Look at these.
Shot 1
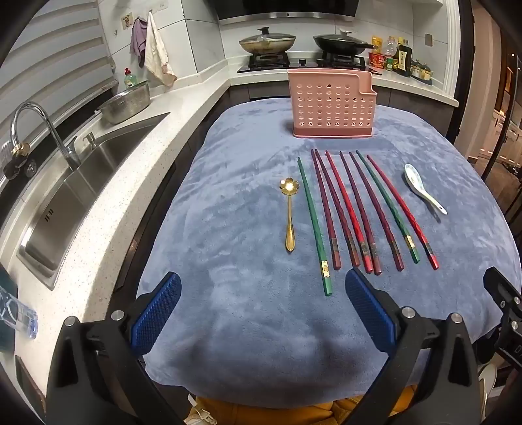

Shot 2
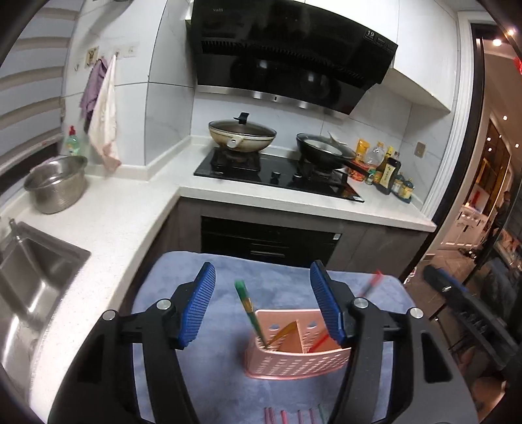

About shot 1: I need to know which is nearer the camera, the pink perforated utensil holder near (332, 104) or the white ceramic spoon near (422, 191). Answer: the white ceramic spoon
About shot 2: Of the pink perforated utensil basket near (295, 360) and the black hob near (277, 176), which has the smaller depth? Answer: the pink perforated utensil basket
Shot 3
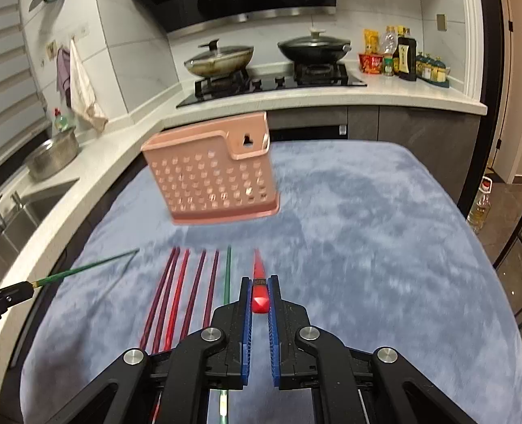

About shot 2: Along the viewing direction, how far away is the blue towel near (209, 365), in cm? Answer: around 25.5 centimetres
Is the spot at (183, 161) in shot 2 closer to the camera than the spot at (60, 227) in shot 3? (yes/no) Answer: no
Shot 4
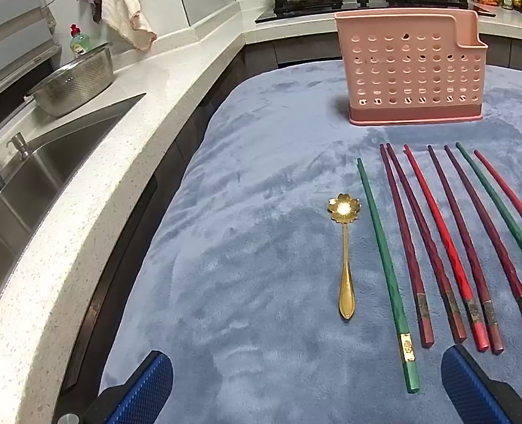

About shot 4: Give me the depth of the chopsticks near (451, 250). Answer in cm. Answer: around 22.6 centimetres
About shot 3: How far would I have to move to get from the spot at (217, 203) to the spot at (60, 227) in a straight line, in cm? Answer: around 35.6 centimetres
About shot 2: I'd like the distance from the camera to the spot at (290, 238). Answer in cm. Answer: around 82.2 centimetres
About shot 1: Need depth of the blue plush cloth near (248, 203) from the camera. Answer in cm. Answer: around 28.8 centimetres
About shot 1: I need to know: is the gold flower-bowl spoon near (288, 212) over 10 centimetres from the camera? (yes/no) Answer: yes
